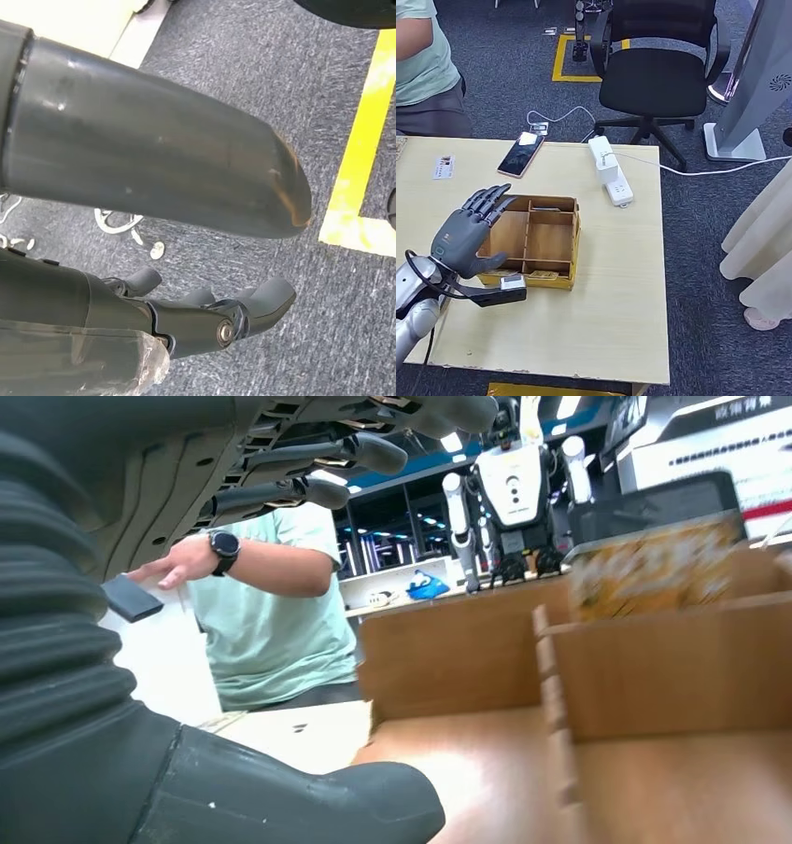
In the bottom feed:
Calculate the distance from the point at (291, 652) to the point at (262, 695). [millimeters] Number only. 115
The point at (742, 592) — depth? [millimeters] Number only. 171
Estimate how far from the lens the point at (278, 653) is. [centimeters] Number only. 93.7
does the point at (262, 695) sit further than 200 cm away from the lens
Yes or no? no
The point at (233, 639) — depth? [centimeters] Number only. 94.0
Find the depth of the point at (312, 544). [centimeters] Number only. 83.5
